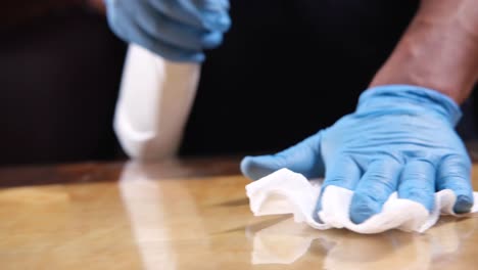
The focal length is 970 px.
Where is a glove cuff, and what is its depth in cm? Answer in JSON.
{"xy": [411, 97], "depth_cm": 74.8}
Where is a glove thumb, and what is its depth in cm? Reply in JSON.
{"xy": [288, 160], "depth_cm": 73.4}
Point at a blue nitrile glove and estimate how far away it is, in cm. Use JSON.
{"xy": [384, 150], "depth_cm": 69.2}
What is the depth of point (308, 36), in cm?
103.4
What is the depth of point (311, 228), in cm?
65.3
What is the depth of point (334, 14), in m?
0.988
